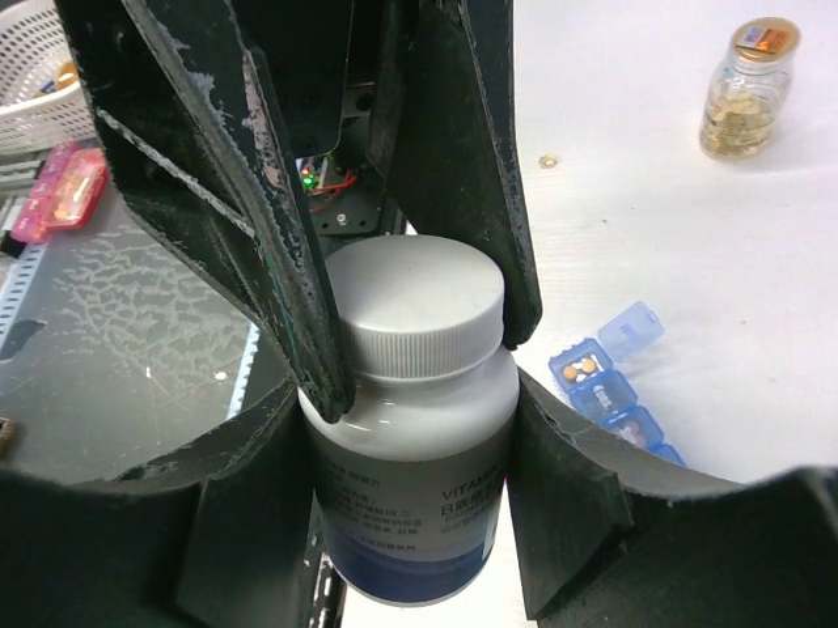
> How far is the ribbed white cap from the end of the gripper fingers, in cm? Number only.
5.9
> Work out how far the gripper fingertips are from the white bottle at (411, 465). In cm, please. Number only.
5.4
